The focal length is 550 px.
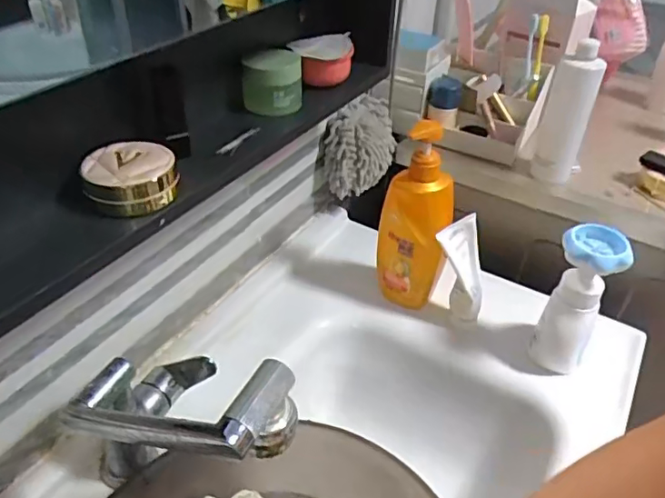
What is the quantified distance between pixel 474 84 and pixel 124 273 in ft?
1.976

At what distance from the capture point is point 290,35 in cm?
66.7

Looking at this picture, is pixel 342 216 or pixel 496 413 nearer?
pixel 496 413

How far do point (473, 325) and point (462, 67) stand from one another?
0.425 metres

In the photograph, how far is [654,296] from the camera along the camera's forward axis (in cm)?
79.2

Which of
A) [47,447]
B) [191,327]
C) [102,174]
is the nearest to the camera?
[102,174]

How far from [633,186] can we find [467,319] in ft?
1.128

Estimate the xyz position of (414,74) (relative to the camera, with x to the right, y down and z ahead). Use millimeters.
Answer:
(128, -271, 856)

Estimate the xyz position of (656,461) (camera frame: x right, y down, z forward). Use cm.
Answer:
(18.9, 12.4, 32.1)

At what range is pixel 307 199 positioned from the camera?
2.845 ft

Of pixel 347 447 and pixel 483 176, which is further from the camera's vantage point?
pixel 483 176

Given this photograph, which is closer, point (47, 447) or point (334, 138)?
point (47, 447)

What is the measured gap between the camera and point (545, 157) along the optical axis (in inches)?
32.37

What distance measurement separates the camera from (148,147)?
1.498 feet

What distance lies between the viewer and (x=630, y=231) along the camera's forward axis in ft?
2.531

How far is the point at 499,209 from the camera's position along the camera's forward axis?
0.859m

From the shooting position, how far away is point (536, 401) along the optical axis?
676 millimetres

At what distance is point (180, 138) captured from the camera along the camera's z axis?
1.639 ft

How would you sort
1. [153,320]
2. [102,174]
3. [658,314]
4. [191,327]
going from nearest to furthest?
[102,174], [153,320], [191,327], [658,314]

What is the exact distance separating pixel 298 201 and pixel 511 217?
334 millimetres

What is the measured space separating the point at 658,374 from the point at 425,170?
18.75 inches

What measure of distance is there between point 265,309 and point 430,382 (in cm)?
24.3

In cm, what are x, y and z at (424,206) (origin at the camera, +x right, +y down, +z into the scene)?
(11.5, -5.3, 68.5)
